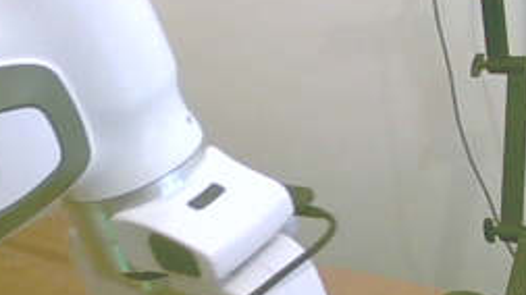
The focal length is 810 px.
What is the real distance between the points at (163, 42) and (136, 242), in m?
0.104
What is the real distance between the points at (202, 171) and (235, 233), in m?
0.051
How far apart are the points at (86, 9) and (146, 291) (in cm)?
18.7
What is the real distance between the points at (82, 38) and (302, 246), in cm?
15.4
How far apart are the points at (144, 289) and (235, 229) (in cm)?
11.5
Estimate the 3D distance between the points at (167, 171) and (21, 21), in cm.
10.8
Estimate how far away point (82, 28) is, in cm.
38.7
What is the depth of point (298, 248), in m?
0.414
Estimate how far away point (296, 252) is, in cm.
41.3
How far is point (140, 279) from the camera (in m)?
0.454
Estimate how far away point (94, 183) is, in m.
0.416
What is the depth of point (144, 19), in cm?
40.6
